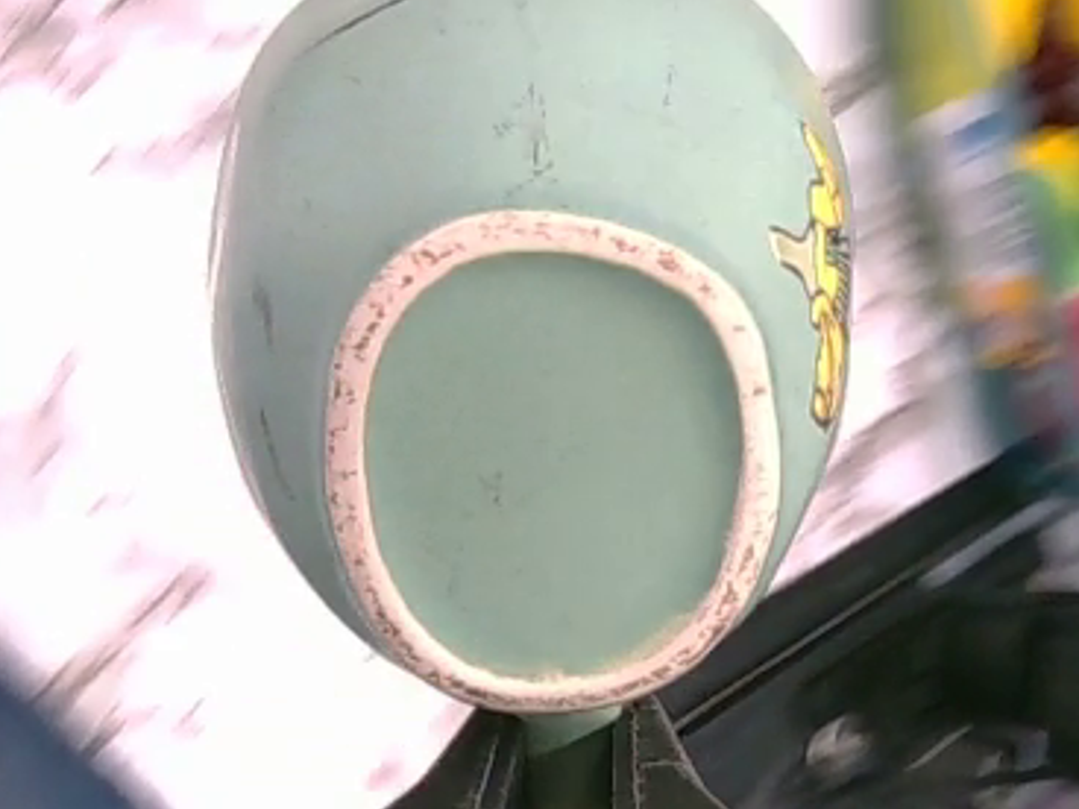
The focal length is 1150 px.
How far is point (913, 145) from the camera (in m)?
0.563
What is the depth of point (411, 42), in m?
0.101
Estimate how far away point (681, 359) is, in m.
0.097
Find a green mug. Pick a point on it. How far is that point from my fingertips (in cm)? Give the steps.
Where the fingertips would meet: pixel (574, 716), depth ≈ 14.9 cm
Green mug: pixel (535, 218), depth ≈ 9.2 cm
Forward = object depth − fingertip depth = 9.2 − 14.9 = -5.7 cm
Right of the fingertips ≈ -0.1 cm
Down from the fingertips ≈ -4.7 cm
Distance = √(forward² + right² + down²) = √((-5.7)² + (-0.1)² + (-4.7)²) = 7.4 cm
